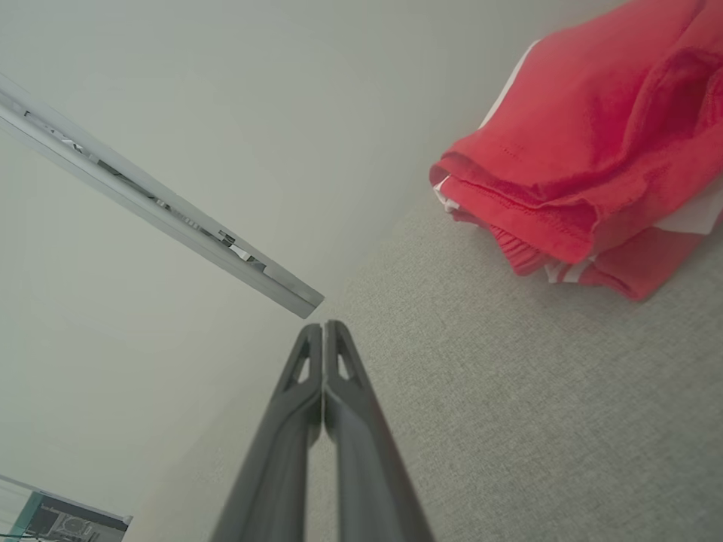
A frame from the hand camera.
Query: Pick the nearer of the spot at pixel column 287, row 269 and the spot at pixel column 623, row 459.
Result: The spot at pixel column 623, row 459 is closer to the camera.
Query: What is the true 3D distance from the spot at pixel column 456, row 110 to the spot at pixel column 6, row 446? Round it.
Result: About 129 centimeters apart.
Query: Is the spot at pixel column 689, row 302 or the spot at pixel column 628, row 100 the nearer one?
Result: It looks like the spot at pixel column 689, row 302 is nearer.
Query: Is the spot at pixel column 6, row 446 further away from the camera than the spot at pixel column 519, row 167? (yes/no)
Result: Yes.
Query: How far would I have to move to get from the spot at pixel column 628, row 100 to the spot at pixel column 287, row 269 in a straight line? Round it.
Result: Roughly 64 centimeters in a straight line.
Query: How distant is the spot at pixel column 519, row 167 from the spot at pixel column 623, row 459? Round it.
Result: Looks like 14 centimeters.
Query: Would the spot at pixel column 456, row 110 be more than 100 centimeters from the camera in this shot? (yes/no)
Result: No.
